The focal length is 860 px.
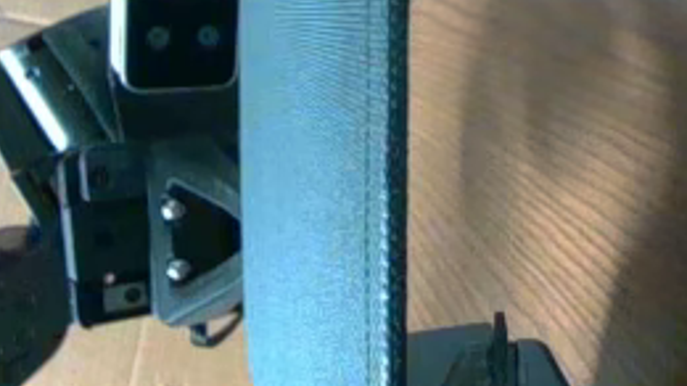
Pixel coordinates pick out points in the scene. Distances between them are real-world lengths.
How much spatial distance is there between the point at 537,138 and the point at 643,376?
0.443ft

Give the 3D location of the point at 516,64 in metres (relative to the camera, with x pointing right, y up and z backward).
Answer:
(0.086, 0.063, -0.416)

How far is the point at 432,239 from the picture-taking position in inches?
19.89

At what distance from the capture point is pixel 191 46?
330 millimetres

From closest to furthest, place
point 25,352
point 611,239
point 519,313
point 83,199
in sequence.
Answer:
point 611,239 → point 83,199 → point 519,313 → point 25,352

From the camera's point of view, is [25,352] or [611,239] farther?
[25,352]

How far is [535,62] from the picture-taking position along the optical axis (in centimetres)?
39.4

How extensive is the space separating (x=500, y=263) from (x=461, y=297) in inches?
2.03

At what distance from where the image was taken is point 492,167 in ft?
1.41

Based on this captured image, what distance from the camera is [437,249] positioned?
497 mm

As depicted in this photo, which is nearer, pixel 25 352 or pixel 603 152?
pixel 603 152

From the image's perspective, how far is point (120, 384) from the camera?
0.99 metres

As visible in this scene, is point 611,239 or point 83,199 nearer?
point 611,239

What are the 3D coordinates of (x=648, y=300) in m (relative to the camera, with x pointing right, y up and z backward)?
(0.101, -0.036, -0.277)

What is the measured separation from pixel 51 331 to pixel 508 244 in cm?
20.0

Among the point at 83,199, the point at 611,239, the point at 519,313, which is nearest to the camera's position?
the point at 611,239

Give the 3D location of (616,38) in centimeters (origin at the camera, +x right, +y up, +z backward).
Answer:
(10.6, 5.9, -31.7)

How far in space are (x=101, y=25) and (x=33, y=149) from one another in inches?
2.32

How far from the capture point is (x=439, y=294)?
48.2 cm

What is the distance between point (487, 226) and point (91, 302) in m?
0.18

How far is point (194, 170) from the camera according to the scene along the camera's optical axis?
30.9 centimetres

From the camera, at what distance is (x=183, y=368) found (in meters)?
1.00

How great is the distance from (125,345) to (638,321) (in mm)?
781
